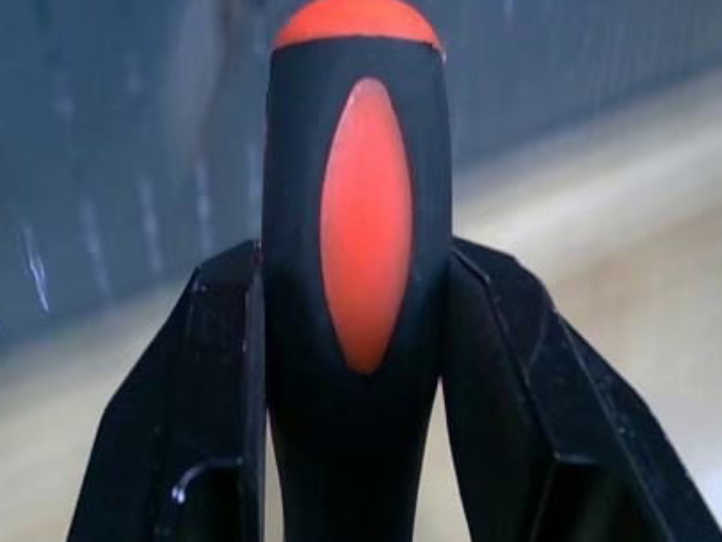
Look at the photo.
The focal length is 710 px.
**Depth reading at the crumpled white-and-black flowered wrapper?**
Not found.

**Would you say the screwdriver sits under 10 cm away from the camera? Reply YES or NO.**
YES.

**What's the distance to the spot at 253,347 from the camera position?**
About 7.3 cm.

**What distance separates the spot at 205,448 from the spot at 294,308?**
About 2.7 cm.

